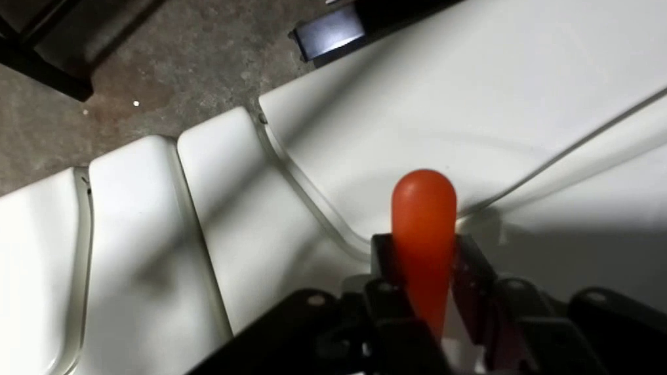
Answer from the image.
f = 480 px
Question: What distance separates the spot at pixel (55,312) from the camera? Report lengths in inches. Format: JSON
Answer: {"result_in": 11.1}

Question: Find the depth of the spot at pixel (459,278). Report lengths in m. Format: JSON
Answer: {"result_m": 0.157}

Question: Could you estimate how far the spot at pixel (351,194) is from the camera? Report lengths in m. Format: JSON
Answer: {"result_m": 0.281}

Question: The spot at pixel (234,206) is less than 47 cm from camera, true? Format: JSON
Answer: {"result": true}

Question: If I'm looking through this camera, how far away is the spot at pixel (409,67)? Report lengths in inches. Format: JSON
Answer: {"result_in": 12.0}

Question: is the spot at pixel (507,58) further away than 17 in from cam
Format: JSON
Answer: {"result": false}

